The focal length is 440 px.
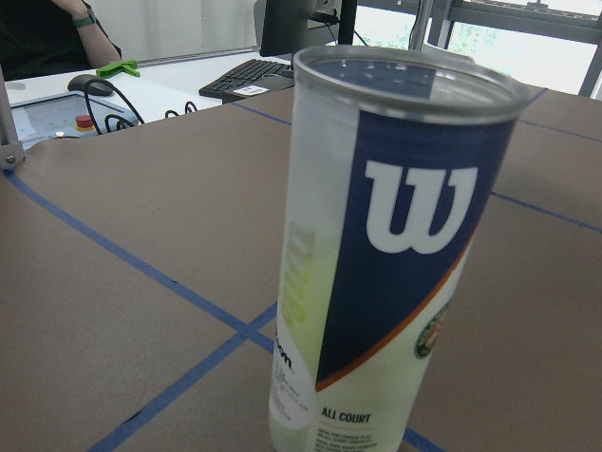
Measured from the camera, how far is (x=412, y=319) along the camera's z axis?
16.7 centimetres

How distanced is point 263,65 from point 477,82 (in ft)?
4.473

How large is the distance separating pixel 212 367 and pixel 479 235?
32.4 centimetres

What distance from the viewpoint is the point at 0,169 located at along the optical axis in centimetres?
49.1

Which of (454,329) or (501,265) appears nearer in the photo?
(454,329)

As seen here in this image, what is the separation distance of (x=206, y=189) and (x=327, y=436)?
35.5 cm

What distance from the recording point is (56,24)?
1378 millimetres

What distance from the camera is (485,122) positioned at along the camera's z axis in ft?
0.422

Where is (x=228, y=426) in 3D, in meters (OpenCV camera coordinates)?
(-0.043, 0.119, 0.260)

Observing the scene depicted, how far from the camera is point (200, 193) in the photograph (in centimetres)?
49.9

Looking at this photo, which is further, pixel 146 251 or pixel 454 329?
pixel 146 251

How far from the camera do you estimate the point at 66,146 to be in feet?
1.846

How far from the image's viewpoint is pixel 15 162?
1.644ft

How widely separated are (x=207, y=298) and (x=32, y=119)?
2.278ft

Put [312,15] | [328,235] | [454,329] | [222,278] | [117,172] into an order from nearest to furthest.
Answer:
[328,235] < [454,329] < [222,278] < [117,172] < [312,15]

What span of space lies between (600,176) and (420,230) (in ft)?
2.194

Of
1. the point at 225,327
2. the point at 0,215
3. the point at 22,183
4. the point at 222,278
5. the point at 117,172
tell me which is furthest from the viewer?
the point at 117,172

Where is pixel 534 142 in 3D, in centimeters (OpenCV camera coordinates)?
(40.7, -14.5, 76.9)

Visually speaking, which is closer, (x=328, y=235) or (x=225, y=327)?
(x=328, y=235)

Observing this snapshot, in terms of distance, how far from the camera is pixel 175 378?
28.6 centimetres

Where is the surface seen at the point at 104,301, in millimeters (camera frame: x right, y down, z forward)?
(-151, 58, 339)

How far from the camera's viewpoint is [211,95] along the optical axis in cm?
115.8

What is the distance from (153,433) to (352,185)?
202 millimetres
